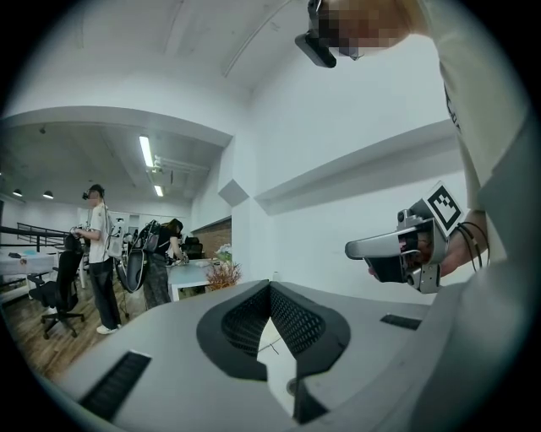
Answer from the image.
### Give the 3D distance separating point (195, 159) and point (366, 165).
Best guess: 3546 mm.

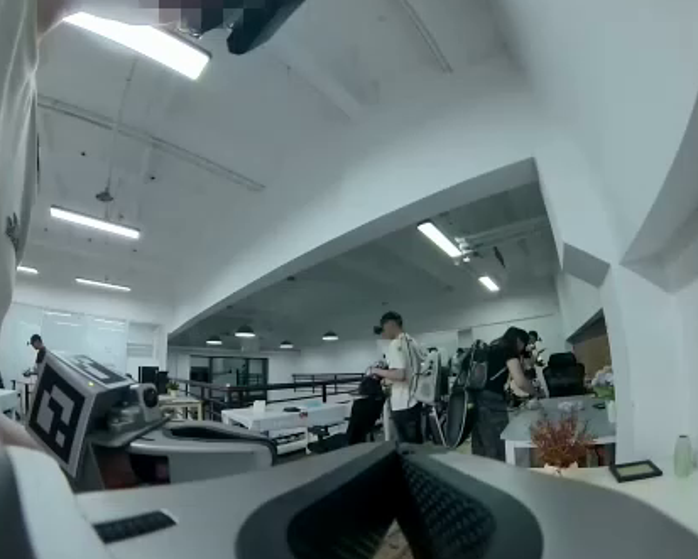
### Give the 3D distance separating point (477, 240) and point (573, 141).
Best guess: 2586 mm.

